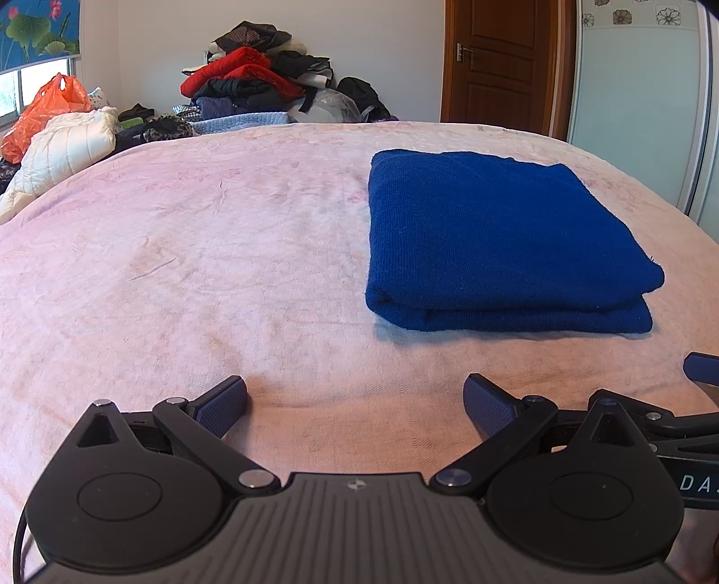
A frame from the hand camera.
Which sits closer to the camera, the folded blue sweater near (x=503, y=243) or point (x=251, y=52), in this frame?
the folded blue sweater near (x=503, y=243)

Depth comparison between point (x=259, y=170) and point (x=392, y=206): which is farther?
point (x=259, y=170)

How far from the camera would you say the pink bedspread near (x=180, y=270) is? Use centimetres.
22.7 cm

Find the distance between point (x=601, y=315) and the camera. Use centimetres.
17.2 cm

